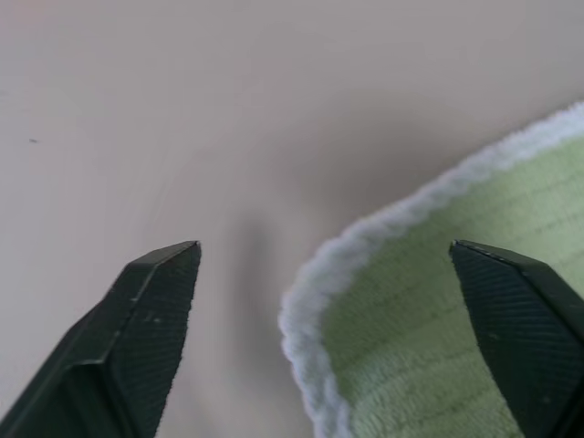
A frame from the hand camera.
Please report the distance between the lens and the spot at (312, 395). Use m.
Answer:
roughly 0.104m
Please report the distance between the lens and the spot at (386, 254). Use m.
Answer:
roughly 0.115m
Please report the distance between the lens and the spot at (312, 380). Use m.
Answer:
roughly 0.105m
Please report the distance between the lens and the spot at (457, 179). Use m.
Answer:
roughly 0.124m
Please report the distance between the lens and the spot at (297, 320). Use m.
Answer:
roughly 0.111m
Please report the distance between the lens and the spot at (159, 413). Use m.
Answer:
roughly 0.069m
The spot at (349, 264) — depth in m?
Answer:
roughly 0.115m
how far is the spot at (386, 254) from the spot at (312, 395) in real life
Use m.
Answer:
roughly 0.048m
